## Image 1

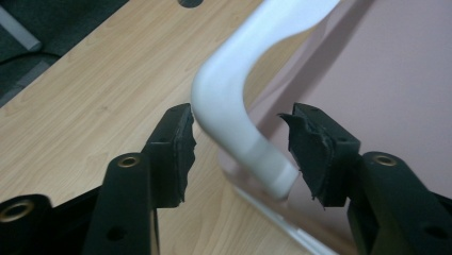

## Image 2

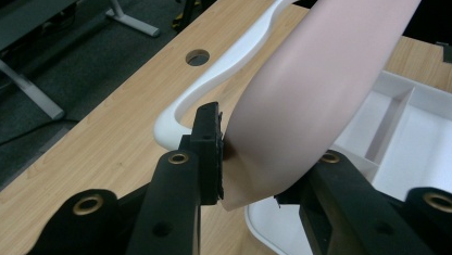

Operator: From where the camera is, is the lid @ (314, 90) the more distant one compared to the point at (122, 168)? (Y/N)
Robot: N
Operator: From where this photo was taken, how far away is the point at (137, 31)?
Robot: It's about 158.7 cm away.
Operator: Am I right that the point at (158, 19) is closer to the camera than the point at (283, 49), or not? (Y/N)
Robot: N
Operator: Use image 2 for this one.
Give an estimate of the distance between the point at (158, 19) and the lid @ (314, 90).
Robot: The distance is about 181.7 cm.
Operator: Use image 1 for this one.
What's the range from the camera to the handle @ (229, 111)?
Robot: 12.4 cm, roughly.
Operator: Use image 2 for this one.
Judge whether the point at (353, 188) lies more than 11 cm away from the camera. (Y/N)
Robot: N
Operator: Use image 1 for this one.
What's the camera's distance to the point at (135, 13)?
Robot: I'd estimate 41.6 cm.
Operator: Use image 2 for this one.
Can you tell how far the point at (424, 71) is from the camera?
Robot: 41.3 cm.
